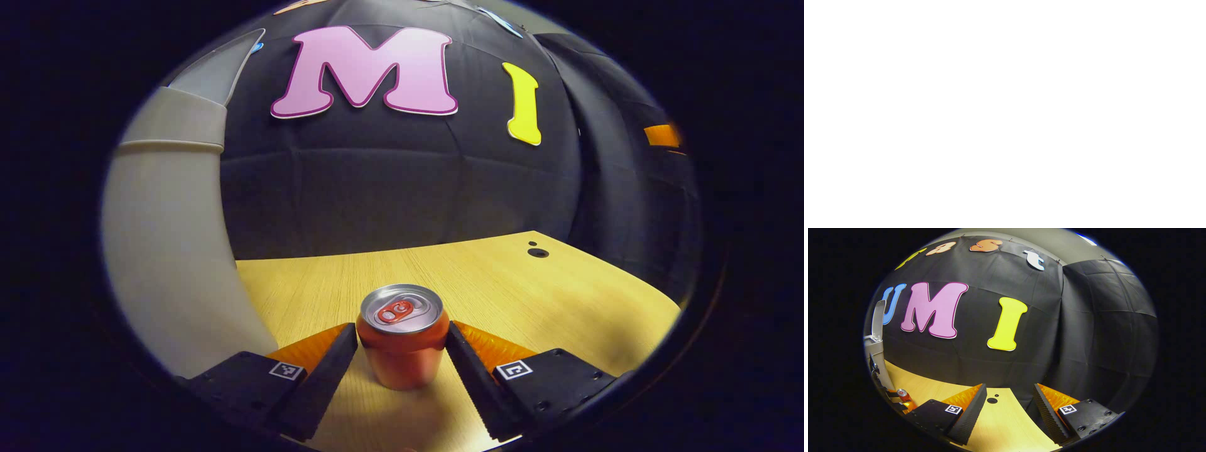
<question>Is point (965, 330) at less than 0.87 m from the camera?</question>
<answer>Yes.</answer>
<question>Checking: how far is point (1071, 391) from my camera right now in meters?</question>
<answer>About 0.535 m.</answer>
<question>depth from camera for point (956, 391)
Measure in meters.</question>
<answer>About 0.453 m.</answer>
<question>Which of these is closer to the viewer: point (965, 320) or point (985, 349)?</question>
<answer>Point (965, 320).</answer>
